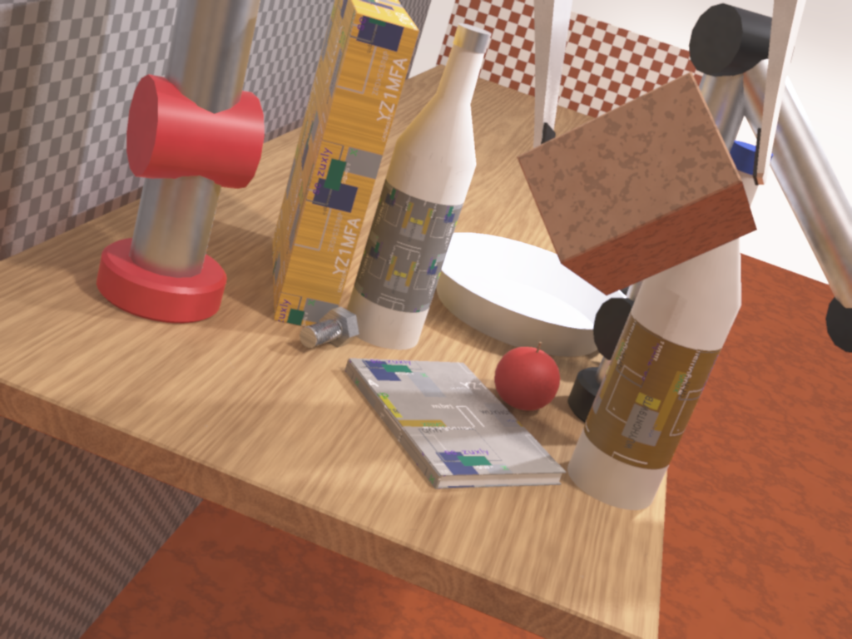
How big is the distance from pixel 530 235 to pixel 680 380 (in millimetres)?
693

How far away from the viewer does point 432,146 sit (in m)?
0.953

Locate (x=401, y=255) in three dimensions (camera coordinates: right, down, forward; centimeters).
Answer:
(-2.2, -5.9, 98.7)

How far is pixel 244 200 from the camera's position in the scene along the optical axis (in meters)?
1.284

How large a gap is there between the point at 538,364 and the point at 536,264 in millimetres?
355

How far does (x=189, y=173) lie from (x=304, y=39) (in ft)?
3.040

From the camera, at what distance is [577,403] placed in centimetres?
100.5

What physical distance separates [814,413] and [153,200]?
10.606ft

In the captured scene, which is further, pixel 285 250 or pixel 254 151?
pixel 285 250

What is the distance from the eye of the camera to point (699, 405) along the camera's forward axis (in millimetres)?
3468

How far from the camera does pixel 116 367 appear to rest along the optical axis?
0.843 meters

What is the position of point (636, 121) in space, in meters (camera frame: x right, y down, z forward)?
(0.080, -0.075, 0.409)

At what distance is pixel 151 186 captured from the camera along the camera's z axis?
914 mm

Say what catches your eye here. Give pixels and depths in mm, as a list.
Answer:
- bottle (660, 369): 831 mm
- box (639, 188): 405 mm

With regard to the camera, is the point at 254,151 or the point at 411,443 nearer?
the point at 411,443

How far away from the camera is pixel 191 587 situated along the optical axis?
196.2cm

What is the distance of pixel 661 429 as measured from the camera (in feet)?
2.789
